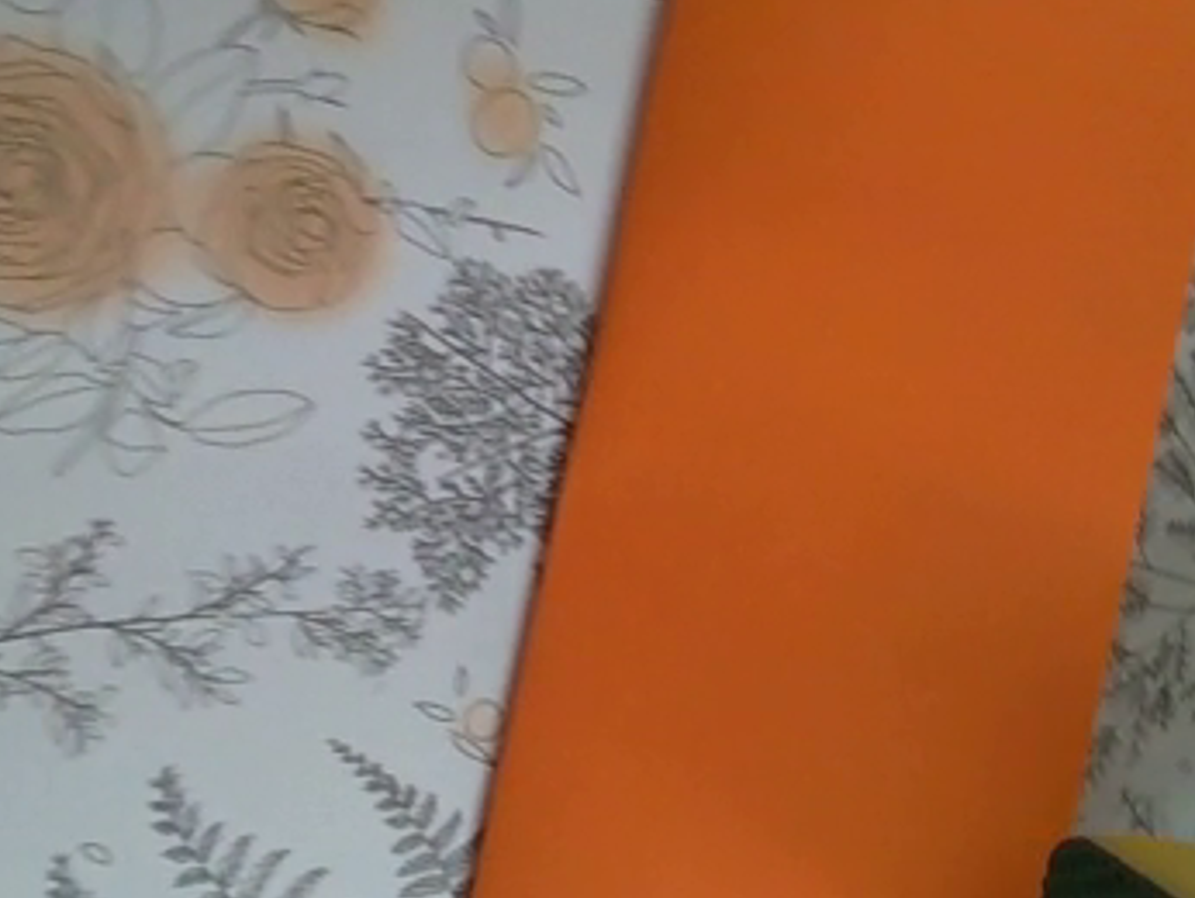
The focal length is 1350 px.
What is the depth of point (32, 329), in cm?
19.6
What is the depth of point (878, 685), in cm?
22.7
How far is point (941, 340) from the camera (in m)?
0.228
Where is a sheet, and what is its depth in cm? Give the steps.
Position in the image: (868, 495)
Endpoints: (574, 428), (1135, 546)
Apparent size = sqrt((1135 - 574)^2 + (546 - 428)^2) = 573 px
True size: about 9.6 cm
Distance = focal length * true size / apparent size = 1350 * 9.6 / 573 = 22.6 cm
